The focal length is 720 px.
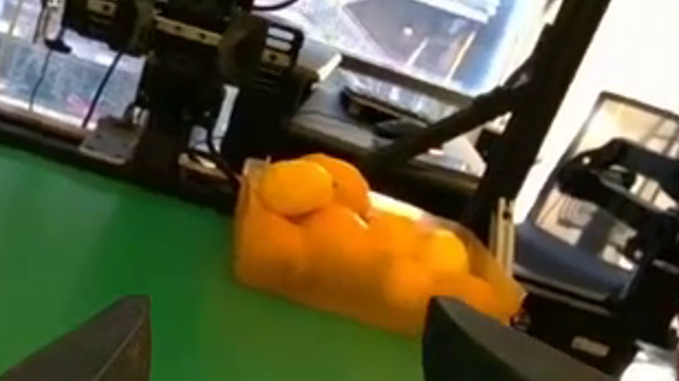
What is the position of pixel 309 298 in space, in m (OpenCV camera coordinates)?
(-0.028, 0.094, 0.622)

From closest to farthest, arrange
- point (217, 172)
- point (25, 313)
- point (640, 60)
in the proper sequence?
point (25, 313) → point (217, 172) → point (640, 60)

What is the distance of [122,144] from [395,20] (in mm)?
3019

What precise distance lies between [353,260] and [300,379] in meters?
0.151

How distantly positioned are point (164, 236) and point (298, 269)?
5.04 inches

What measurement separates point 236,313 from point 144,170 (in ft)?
0.864

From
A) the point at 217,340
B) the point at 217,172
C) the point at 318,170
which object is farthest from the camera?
the point at 217,172

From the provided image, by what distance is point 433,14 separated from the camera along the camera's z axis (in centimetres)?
367.6

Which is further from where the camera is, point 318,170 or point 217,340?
point 318,170

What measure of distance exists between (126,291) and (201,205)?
0.253 m

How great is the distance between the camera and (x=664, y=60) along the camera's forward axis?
3559 millimetres

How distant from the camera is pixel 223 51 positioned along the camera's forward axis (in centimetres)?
57.3

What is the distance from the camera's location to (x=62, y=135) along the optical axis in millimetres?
758

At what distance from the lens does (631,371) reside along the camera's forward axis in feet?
3.081

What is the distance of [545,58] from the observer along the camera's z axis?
2.669 feet

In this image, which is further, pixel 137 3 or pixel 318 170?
pixel 318 170

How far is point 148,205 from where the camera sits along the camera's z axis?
0.692m

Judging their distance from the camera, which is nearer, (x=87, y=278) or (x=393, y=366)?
(x=87, y=278)

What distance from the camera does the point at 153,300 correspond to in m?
0.513

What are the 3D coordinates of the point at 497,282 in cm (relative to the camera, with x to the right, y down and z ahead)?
(14.3, 8.7, 69.4)

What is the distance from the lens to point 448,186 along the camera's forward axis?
0.943 metres

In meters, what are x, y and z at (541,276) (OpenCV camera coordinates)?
(0.249, 0.109, 0.953)

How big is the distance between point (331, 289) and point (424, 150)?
12.16 inches
